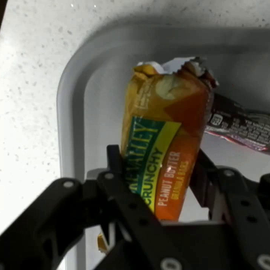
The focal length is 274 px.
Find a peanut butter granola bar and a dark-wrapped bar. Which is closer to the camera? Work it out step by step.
Peanut butter granola bar: pixel (166, 142), depth ≈ 13.9 cm
Dark-wrapped bar: pixel (256, 131), depth ≈ 20.0 cm
Comparison: 13.9 < 20.0
Closer: peanut butter granola bar
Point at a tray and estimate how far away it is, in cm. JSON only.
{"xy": [71, 113], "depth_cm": 20.6}
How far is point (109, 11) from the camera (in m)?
0.194
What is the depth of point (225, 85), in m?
0.218
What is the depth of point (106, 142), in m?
0.233
